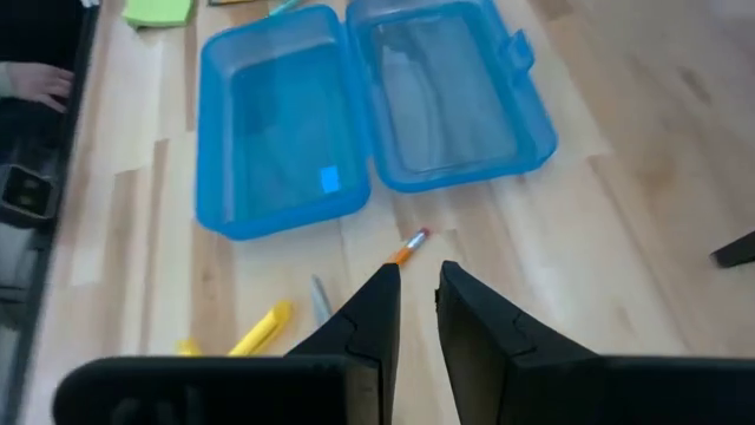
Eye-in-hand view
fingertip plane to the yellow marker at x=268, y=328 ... 13.4cm
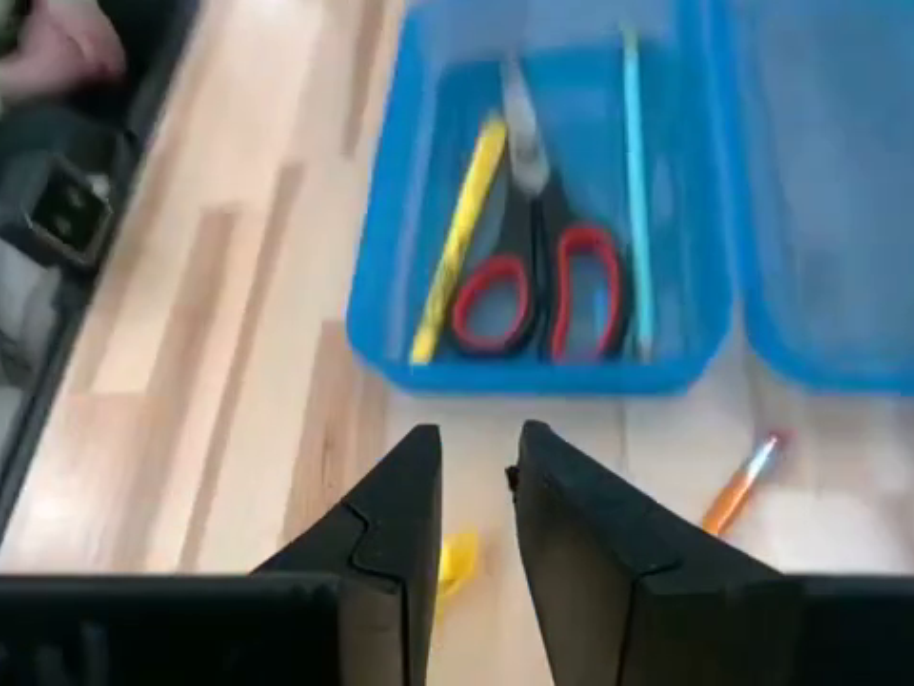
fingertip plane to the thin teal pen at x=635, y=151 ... 19.6cm
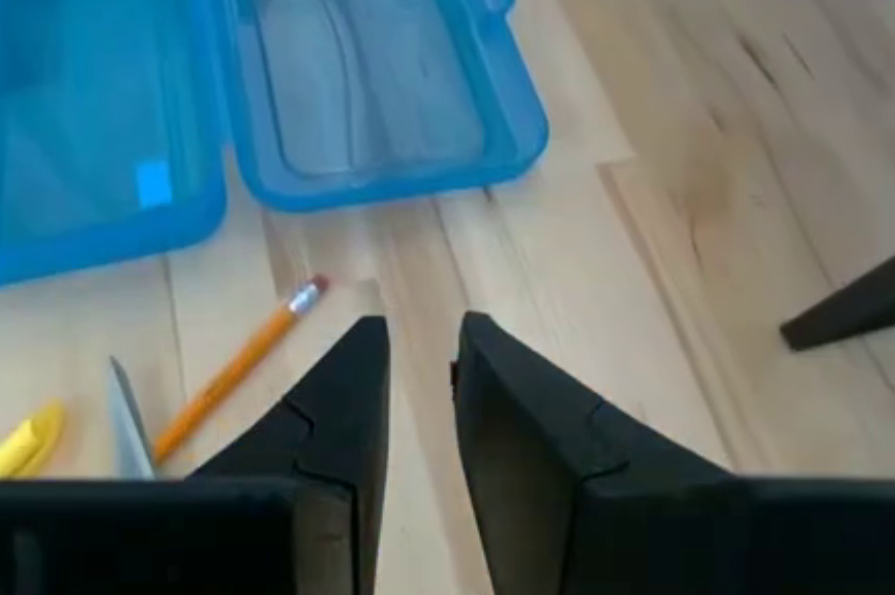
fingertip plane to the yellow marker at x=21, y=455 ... 11.2cm
